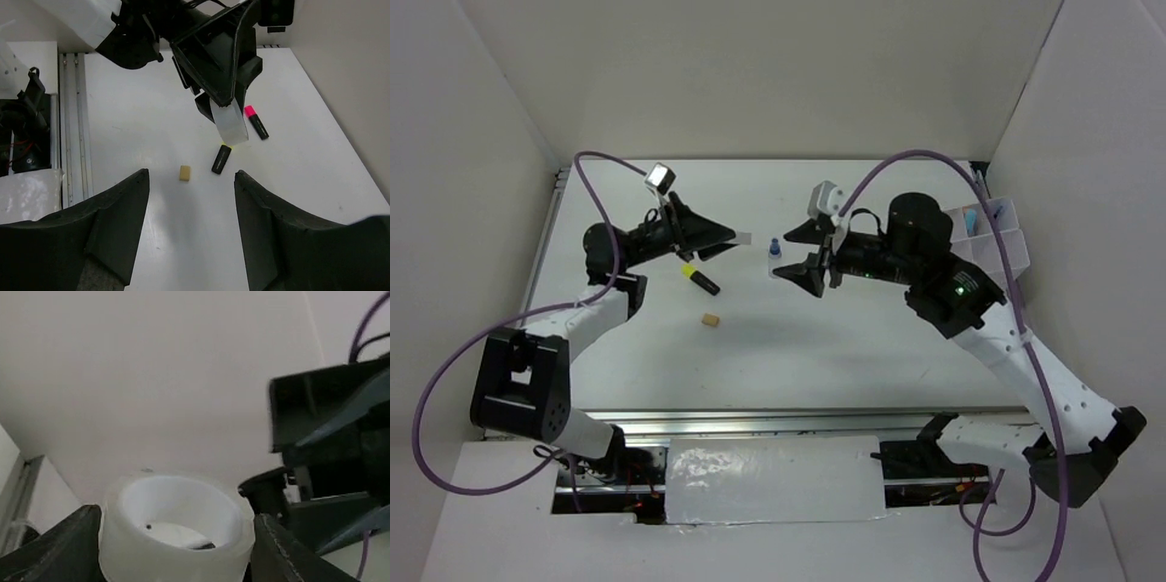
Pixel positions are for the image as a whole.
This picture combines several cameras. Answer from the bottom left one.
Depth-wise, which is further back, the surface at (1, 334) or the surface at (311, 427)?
the surface at (1, 334)
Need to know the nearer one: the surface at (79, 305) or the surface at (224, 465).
the surface at (79, 305)
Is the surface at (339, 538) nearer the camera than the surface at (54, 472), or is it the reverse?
the surface at (339, 538)
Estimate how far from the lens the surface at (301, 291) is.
~759mm
